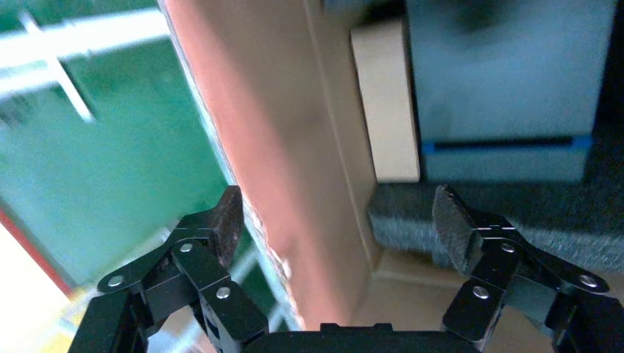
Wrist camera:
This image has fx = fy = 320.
(1) Work out how far the spot at pixel (511, 157) is from the spot at pixel (491, 111). Use centimetres.
Solution: 6.0 cm
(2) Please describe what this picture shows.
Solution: A black two-fingered gripper is positioned over an open cardboard box holding dark grey foam and a flat grey item, with a blurred green surface to the left.
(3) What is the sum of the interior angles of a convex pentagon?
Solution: The interior angles of a convex pentagon sum to 540 degrees.
(4) Depth to the point at (386, 103), please. Use centimetres.
Solution: 37.4 cm
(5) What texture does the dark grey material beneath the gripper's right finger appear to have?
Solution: A speckled, foam-like texture.
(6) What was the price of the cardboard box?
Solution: The photo cannot show that.
(7) Please tell me the depth of the spot at pixel (491, 81) as seen from the camera. Use centimetres.
Solution: 33.4 cm
